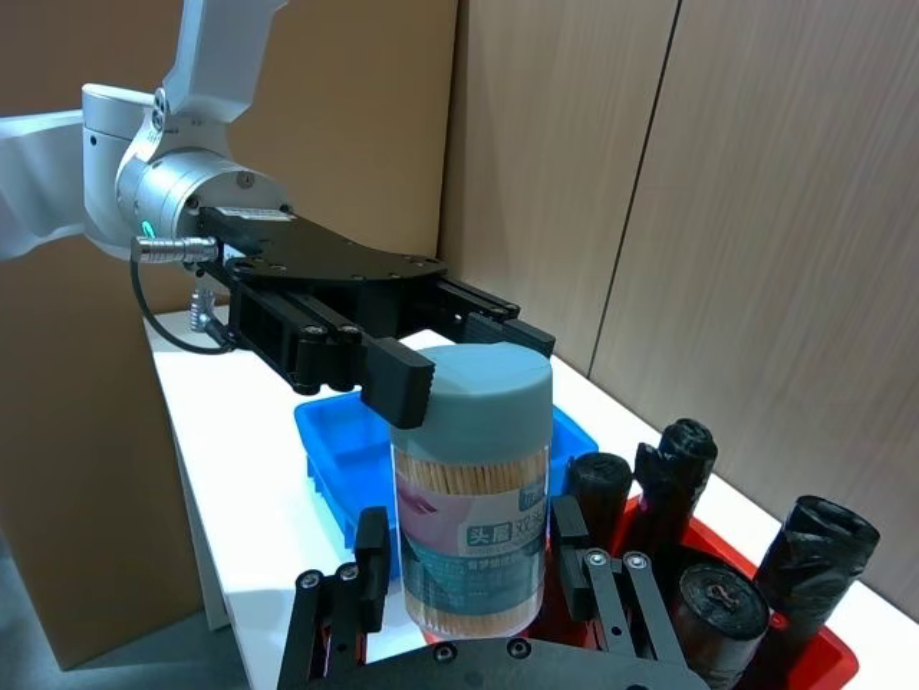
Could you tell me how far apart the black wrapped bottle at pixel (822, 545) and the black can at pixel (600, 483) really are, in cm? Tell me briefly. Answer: Somewhere around 13 cm.
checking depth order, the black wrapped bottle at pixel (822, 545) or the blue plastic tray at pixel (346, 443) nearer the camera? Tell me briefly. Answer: Closer: the black wrapped bottle
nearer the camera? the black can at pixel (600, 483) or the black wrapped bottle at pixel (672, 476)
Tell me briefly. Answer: The black can, it seems.
